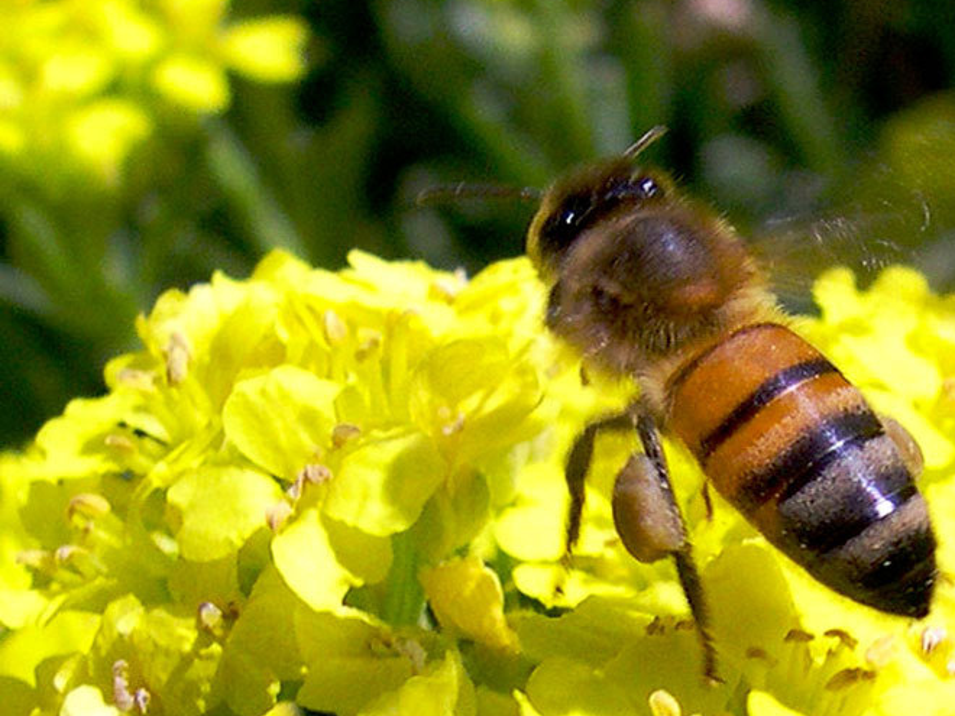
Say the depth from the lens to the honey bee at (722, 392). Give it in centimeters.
5.9 cm

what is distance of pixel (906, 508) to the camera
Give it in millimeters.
57 mm

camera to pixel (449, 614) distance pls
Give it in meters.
0.060 m

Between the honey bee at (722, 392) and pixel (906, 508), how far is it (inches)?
0.2 in

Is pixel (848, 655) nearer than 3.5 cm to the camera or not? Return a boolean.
false

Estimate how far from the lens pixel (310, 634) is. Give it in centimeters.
6.0 cm

